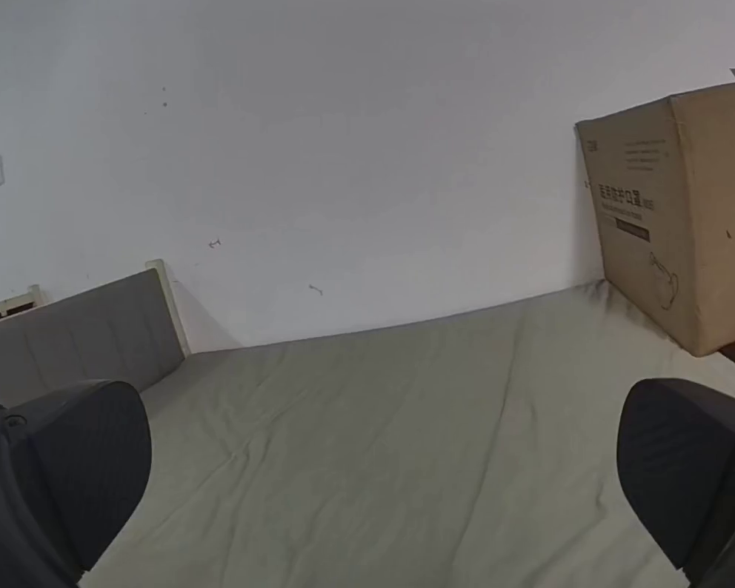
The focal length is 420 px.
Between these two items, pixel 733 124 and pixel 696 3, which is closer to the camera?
pixel 733 124

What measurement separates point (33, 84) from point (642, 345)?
7.985 feet

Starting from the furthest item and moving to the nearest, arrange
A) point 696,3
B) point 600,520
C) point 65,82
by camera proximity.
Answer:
1. point 65,82
2. point 696,3
3. point 600,520

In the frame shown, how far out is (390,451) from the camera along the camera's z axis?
72.7 cm

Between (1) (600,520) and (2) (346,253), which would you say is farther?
(2) (346,253)

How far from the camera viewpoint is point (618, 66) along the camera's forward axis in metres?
1.01

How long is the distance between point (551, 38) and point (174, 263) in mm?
1526

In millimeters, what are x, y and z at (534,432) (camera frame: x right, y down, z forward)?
(272, 244, 659)

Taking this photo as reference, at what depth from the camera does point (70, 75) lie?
133.9cm

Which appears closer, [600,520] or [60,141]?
[600,520]

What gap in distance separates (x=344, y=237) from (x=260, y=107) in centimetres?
51.8

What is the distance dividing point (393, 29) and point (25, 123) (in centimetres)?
173.1

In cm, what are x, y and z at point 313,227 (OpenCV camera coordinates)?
(-17.8, -21.2, 134.9)

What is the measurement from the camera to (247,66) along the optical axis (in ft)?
4.04

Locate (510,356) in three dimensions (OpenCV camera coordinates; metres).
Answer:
(0.326, 0.155, 0.943)

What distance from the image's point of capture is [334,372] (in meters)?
1.12

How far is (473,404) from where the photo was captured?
0.80 m

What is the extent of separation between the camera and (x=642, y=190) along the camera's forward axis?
0.77 m

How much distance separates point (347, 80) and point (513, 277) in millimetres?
814

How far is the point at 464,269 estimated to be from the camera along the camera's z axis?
129.7 centimetres

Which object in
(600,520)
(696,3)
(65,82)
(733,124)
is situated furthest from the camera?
(65,82)

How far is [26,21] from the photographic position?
4.225 ft

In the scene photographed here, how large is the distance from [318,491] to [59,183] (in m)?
1.68
